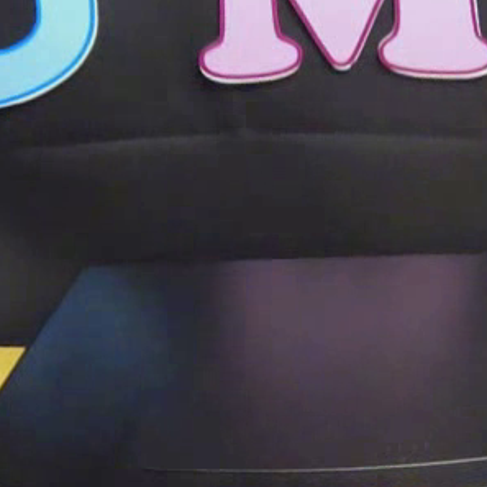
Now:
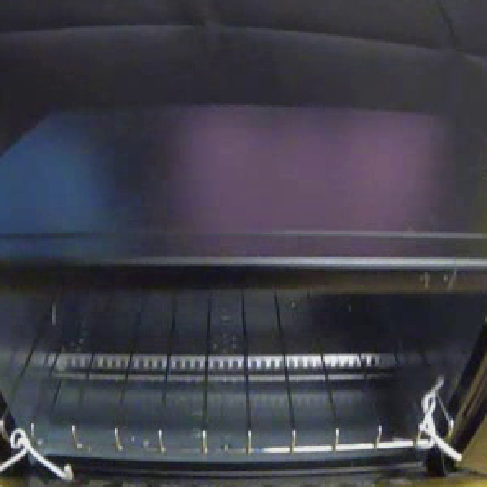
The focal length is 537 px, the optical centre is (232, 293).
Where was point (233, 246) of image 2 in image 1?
[229, 482]
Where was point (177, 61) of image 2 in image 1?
[216, 170]
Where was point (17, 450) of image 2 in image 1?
out of view
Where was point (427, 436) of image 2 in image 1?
out of view
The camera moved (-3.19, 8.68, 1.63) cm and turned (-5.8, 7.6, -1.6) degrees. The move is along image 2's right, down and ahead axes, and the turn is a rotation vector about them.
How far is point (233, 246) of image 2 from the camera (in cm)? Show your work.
In image 1: (229, 482)
Lens distortion: too large to triangulate
Depth by eye ≈ 19.7 cm
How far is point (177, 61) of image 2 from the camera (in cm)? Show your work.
In image 1: (216, 170)
Lens distortion: too large to triangulate
Depth by eye ≈ 59.8 cm
